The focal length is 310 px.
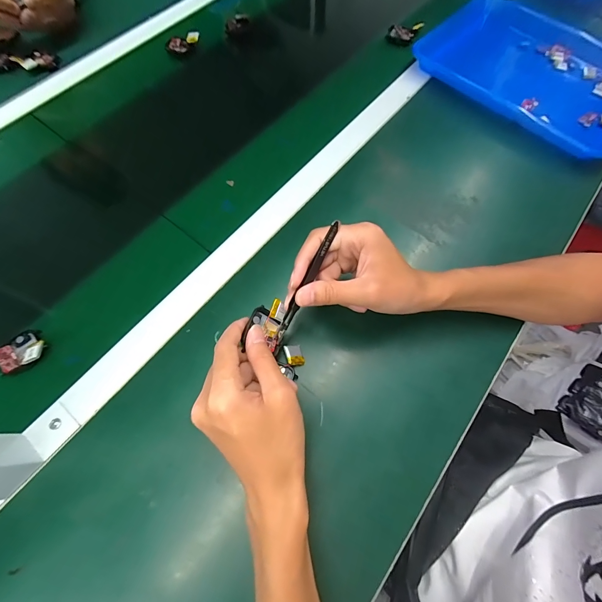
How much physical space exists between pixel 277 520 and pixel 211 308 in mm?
218

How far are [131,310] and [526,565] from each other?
46.3 cm

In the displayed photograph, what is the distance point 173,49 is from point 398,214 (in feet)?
1.581

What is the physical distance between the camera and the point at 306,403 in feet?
1.039

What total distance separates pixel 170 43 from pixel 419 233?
52.7 cm

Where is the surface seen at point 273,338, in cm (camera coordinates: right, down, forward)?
(-2.6, 3.5, 29.3)

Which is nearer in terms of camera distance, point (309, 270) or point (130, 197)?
point (309, 270)

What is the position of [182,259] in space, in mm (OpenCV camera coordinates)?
(-149, -52, 392)

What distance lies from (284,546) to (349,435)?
4.65 inches

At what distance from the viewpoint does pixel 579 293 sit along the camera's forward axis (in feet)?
1.023

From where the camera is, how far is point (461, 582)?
34.1 cm

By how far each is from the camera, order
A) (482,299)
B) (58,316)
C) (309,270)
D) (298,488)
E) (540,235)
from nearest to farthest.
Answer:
1. (298,488)
2. (309,270)
3. (482,299)
4. (58,316)
5. (540,235)

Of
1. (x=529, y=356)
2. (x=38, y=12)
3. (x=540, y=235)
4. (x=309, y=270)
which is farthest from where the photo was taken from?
(x=529, y=356)

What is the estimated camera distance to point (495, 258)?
379 millimetres

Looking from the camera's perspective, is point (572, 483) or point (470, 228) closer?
point (572, 483)

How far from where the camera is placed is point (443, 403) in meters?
0.326

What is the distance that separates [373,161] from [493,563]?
490mm

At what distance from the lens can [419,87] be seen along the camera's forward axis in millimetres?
510

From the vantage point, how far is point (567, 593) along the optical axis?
0.818ft

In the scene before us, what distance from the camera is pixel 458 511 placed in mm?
366

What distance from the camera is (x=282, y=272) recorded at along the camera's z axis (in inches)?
15.13

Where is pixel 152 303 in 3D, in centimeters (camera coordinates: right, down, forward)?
(-18.1, 0.3, 38.2)

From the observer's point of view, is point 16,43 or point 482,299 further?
point 16,43
